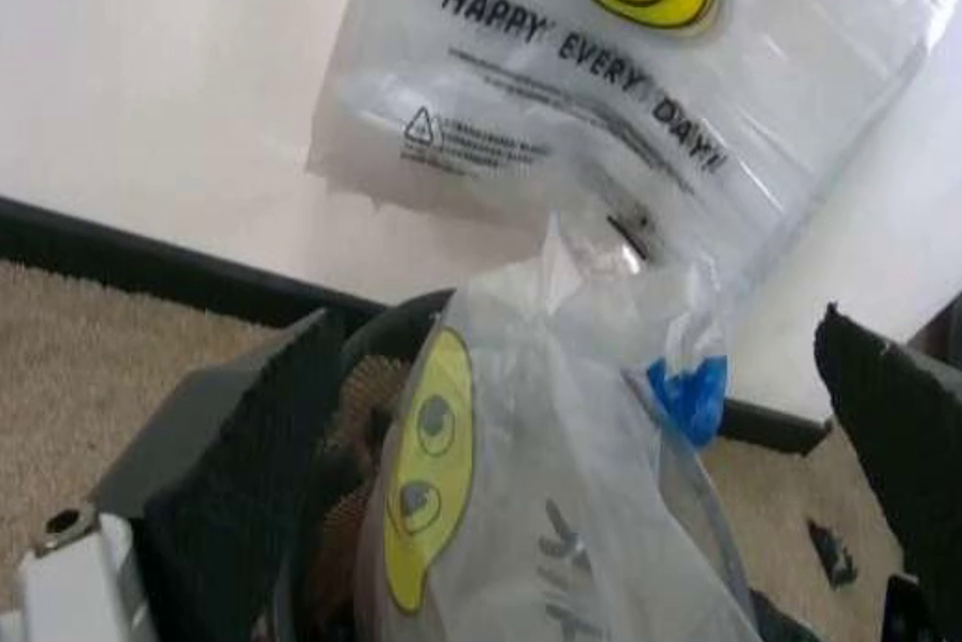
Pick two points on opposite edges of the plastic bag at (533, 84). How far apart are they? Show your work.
Physical size: about 33.4 cm
Endpoints: (324, 84), (903, 84)
Size in pixels = 903 - 324 = 579 px
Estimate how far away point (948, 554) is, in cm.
9.3
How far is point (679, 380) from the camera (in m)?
0.34
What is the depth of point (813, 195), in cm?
39.8
